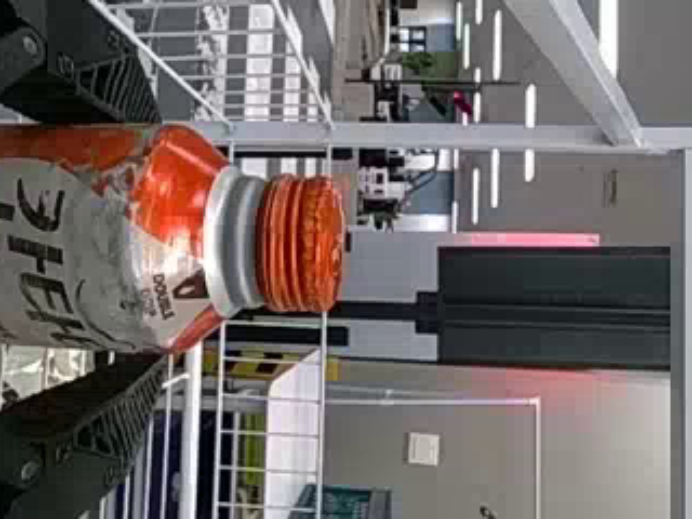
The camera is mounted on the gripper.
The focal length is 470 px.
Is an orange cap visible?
yes
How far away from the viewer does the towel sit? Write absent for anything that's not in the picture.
absent
